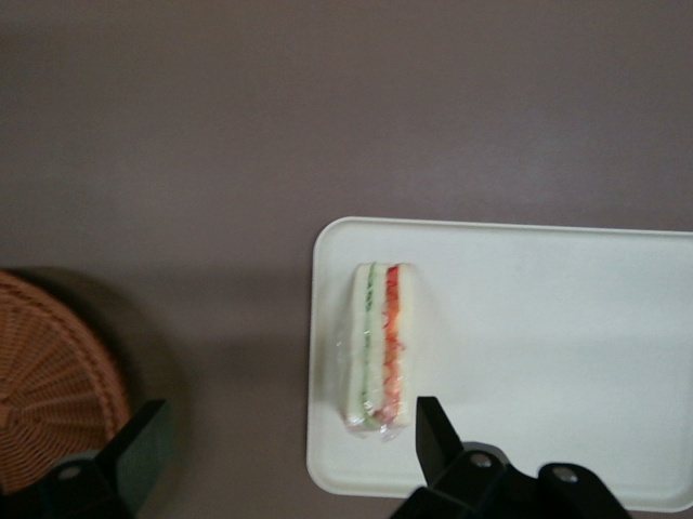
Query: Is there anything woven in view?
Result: Yes, a brown wicker item.
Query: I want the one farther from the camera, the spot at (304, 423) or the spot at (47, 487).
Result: The spot at (304, 423).
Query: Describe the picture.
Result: A wrapped sandwich sits on a white tray on a grayish-brown surface, with a round brown wicker item at the left and black gripper fingers at the bottom.
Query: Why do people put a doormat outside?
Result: A doormat lets people wipe dirt off their shoes before going inside.
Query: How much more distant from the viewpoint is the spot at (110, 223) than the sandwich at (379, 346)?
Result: About 5.8cm.
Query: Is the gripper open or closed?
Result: The gripper is open, with its two fingers apart.
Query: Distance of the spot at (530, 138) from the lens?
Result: About 38.0cm.
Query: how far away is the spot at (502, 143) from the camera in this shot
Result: About 38.1cm.
